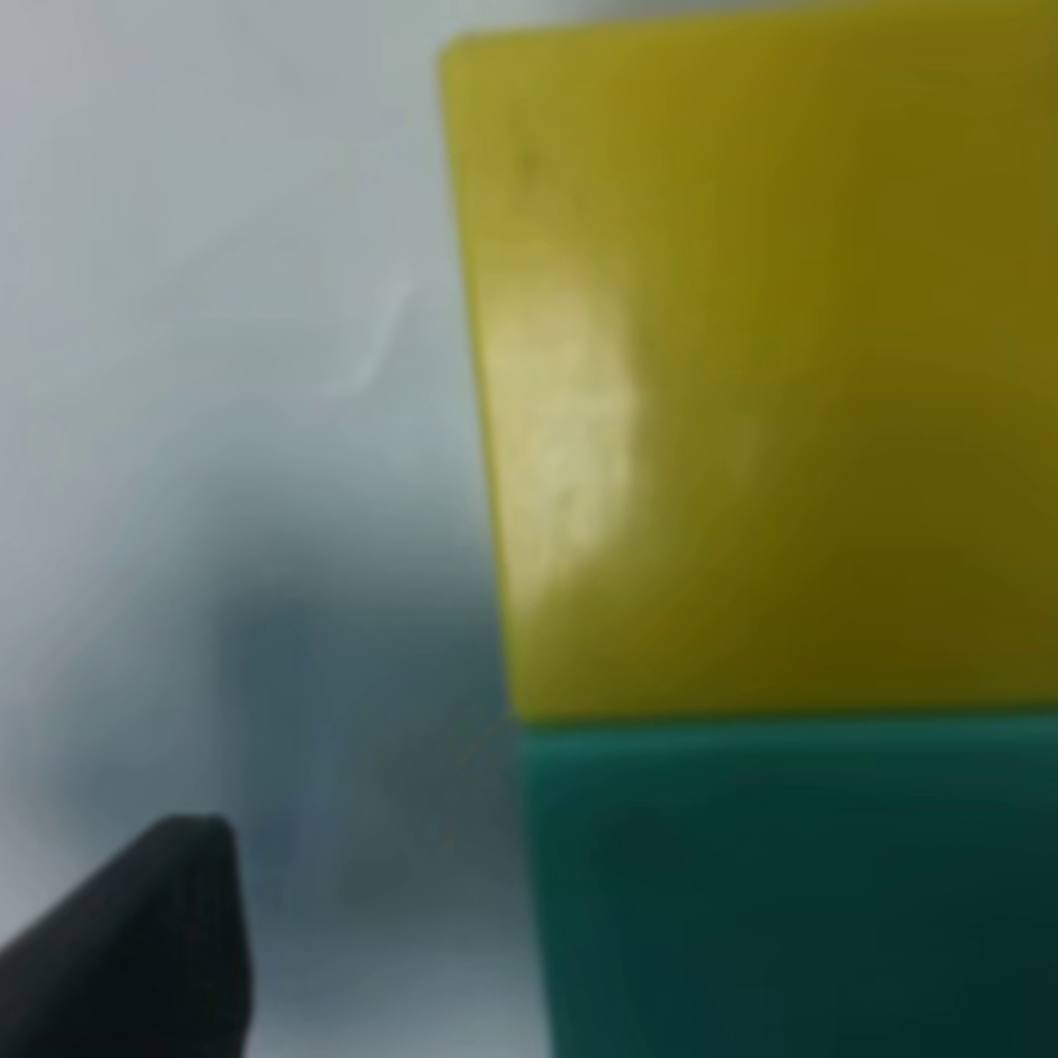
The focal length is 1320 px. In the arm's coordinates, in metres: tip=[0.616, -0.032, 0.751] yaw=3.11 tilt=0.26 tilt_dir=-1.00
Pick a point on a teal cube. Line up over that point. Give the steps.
Teal cube: at (858, 893)
Spot straight below the gripper: (640, 878)
Gap right in the image ≈ 0.018 m
Gap up in the image ≈ 0.012 m
Image right, in the arm's axes = (cos(yaw), sin(yaw)) = (cos(3.11), sin(3.11)) = (-1.000, 0.032)
Image up, in the arm's axes = (-sin(yaw), cos(yaw)) = (-0.032, -1.000)
Move = gap right × image right + gap up × image up = 0.018 × (-1.000, 0.032) + 0.012 × (-0.032, -1.000) = (-0.018, -0.011) m
Target = tip + move = (0.616, -0.032) + (-0.018, -0.011) = (0.598, -0.043) m
Distance to move = √((-0.018)² + (-0.011)²) = 0.021 m
Lined up to begin with (within 0.02 m)? 0.021 ≥ 0.02, so no
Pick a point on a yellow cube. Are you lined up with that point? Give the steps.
Yellow cube: at (814, 375)
Spot straight below the gripper: (640, 878)
Gap right in the image ≈ 0.015 m
Gap up in the image ≈ 0.046 m
Image right, in the arm's axes = (cos(yaw), sin(yaw)) = (cos(3.11), sin(3.11)) = (-1.000, 0.032)
Image up, in the arm's axes = (-sin(yaw), cos(yaw)) = (-0.032, -1.000)
Move = gap right × image right + gap up × image up = 0.015 × (-1.000, 0.032) + 0.046 × (-0.032, -1.000) = (-0.016, -0.046) m
Target = tip + move = (0.616, -0.032) + (-0.016, -0.046) = (0.600, -0.078) m
Distance to move = √((-0.016)² + (-0.046)²) = 0.049 m
Lined up (within 0.02 m)? 0.049 ≥ 0.02, so no
